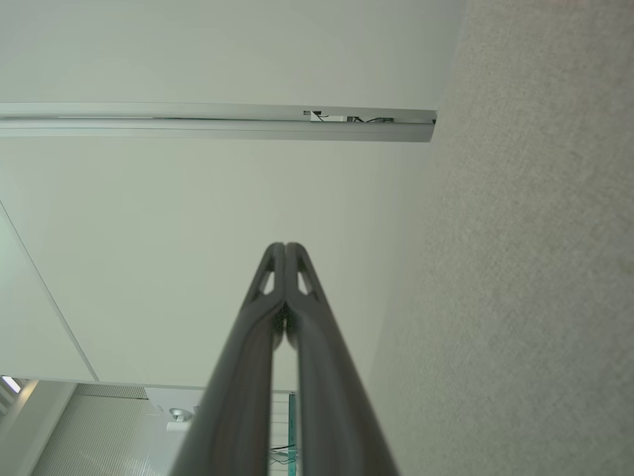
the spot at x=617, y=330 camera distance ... 5.8 in.
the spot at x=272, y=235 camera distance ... 31.0 in.
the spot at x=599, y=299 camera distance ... 6.2 in.
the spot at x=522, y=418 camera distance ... 8.1 in.
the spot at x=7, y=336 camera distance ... 37.6 in.
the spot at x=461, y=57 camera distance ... 12.0 in.
